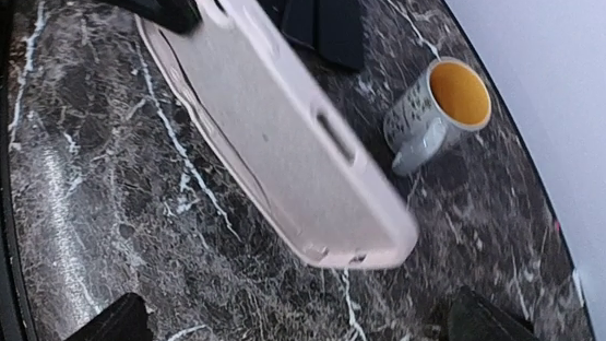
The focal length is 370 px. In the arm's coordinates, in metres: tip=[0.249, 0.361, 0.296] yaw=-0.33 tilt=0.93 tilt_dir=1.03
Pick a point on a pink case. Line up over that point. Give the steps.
Pink case: at (250, 95)
Spot straight below the gripper: (225, 302)
Gap right in the picture ≈ -0.015 m (measured parallel to the ground, though from here the point appears right of the landing spot)
Gap up in the picture ≈ 0.075 m
Picture right, in the arm's axes = (cos(yaw), sin(yaw)) = (cos(-0.33), sin(-0.33)) = (0.946, -0.324)
Picture up, in the arm's axes = (-sin(yaw), cos(yaw)) = (0.324, 0.946)
Move = gap right × picture right + gap up × picture up = -0.015 × (0.946, -0.324) + 0.075 × (0.324, 0.946) = (0.010, 0.076) m
Target = tip + move = (0.249, 0.361) + (0.010, 0.076) = (0.259, 0.437) m
Distance to move = √(0.010² + 0.076²) = 0.077 m
Already lined up (within 0.02 m)? 0.077 ≥ 0.02, so no
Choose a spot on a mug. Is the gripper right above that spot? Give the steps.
Mug: at (425, 114)
Spot straight below the gripper: (225, 302)
Gap right in the picture ≈ 0.188 m
Gap up in the picture ≈ 0.186 m
Picture right, in the arm's axes = (cos(yaw), sin(yaw)) = (cos(-0.33), sin(-0.33)) = (0.946, -0.324)
Picture up, in the arm's axes = (-sin(yaw), cos(yaw)) = (0.324, 0.946)
Move = gap right × picture right + gap up × picture up = 0.188 × (0.946, -0.324) + 0.186 × (0.324, 0.946) = (0.238, 0.115) m
Target = tip + move = (0.249, 0.361) + (0.238, 0.115) = (0.487, 0.476) m
Distance to move = √(0.238² + 0.115²) = 0.264 m
Lined up (within 0.02 m)? 0.264 ≥ 0.02, so no
